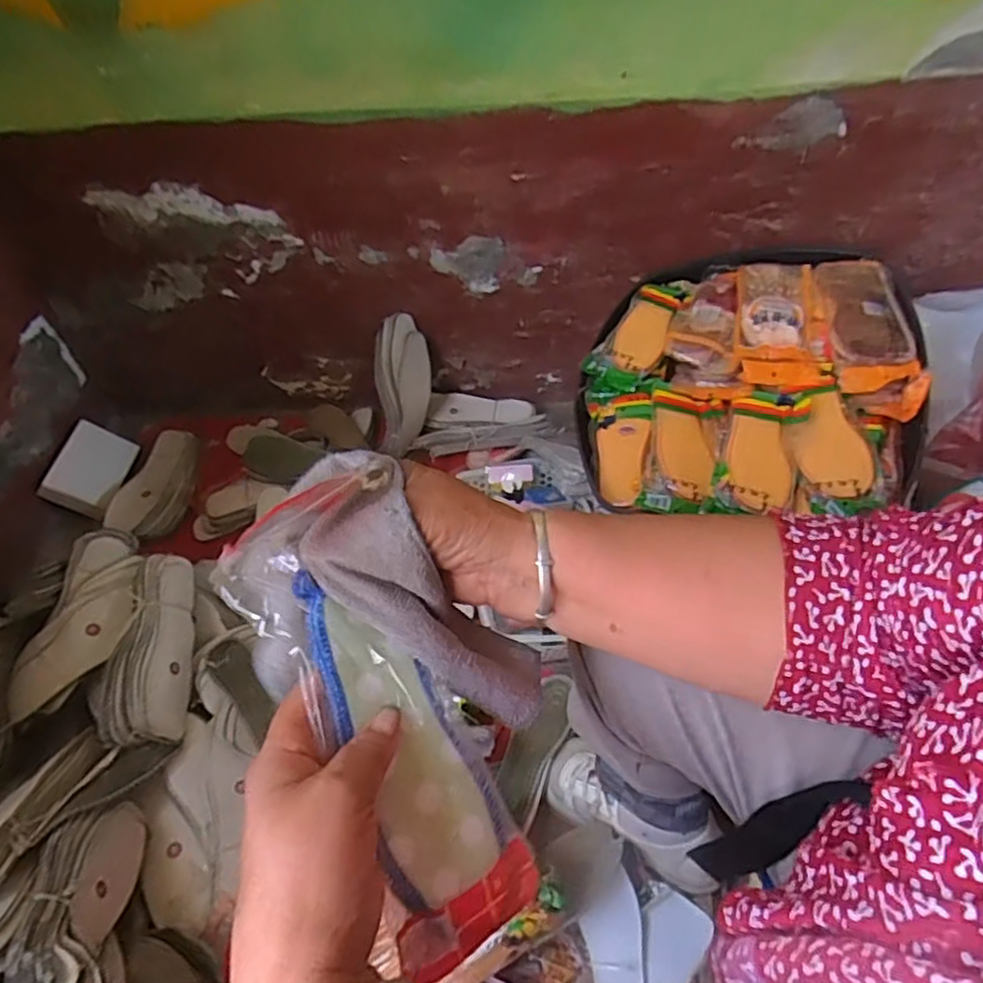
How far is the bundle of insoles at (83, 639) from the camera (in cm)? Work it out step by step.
Opposite edges: (117, 533), (17, 725)
Actual size ~ 27.4 cm
Apparent size = sqrt((117 - 17)**2 + (725 - 533)**2) = 216 px
Focal length ~ 650 px
Distance from the camera = focal length * actual size / apparent size = 650 * 27.4 / 216 = 82.5 cm
